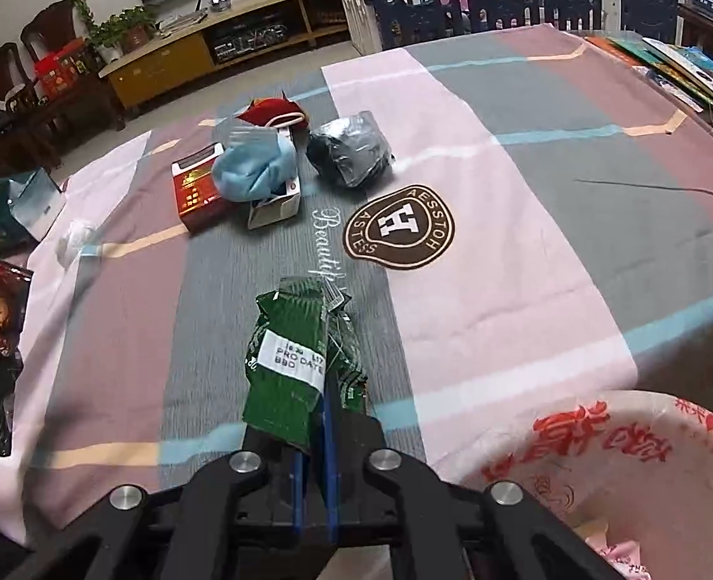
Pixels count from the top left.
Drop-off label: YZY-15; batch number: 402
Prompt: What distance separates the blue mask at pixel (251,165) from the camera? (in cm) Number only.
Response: 27.5

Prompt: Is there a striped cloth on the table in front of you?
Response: Yes, a striped cloth covers the table.

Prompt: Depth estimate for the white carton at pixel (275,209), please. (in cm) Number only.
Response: 29.7

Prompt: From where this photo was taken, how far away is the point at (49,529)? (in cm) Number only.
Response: 16.1

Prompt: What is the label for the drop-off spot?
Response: The drop-off label is YZY-15.

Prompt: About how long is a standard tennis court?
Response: A standard tennis court is about 23.77 metres (78 feet) long.

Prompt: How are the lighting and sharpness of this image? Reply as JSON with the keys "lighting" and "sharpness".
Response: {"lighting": "bright enough to see clearly", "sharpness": "slightly soft"}

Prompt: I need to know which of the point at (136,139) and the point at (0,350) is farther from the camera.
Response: point at (136,139)

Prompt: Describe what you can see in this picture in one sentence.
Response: My gripper is holding a crumpled green wrapper above a table with a striped cloth, where small boxes and other crumpled items lie near a bin lined with a plastic bag.

